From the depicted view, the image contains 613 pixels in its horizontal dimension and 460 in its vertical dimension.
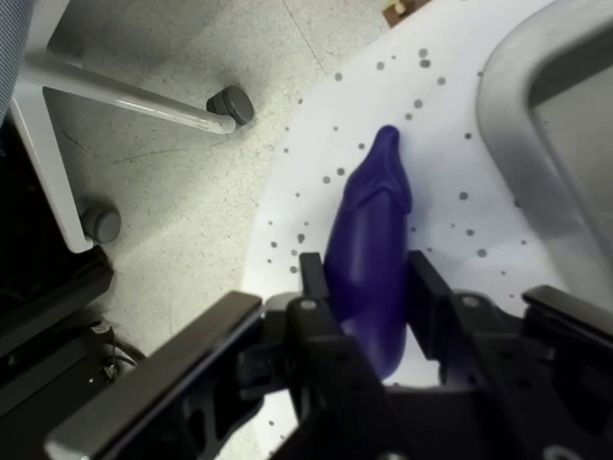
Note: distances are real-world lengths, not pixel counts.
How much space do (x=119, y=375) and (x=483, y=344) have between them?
0.966 metres

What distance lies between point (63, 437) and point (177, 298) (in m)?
0.840

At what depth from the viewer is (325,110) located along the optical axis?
17.2 centimetres

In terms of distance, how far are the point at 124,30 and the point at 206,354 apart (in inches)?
31.95

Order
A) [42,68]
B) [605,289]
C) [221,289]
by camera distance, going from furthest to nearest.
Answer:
1. [221,289]
2. [42,68]
3. [605,289]

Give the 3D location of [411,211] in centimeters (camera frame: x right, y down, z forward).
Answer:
(3.9, -0.7, 17.4)

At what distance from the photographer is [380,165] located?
15.7cm

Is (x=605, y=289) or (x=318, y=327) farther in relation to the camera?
(x=605, y=289)

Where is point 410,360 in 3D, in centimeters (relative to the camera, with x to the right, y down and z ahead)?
(4.2, 5.3, 19.1)

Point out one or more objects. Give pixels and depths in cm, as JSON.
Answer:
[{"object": "purple eggplant", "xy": [370, 245], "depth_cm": 15.1}, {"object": "table", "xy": [446, 167], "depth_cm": 16.6}]

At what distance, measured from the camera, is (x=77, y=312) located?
916mm

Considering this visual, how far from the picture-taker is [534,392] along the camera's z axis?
0.085 m

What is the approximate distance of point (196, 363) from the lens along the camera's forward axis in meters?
0.098

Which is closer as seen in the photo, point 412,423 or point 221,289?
point 412,423

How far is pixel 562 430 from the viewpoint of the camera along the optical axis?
0.075 m

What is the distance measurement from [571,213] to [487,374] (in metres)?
0.088

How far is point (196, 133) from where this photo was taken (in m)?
0.778

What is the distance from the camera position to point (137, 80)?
0.790 metres
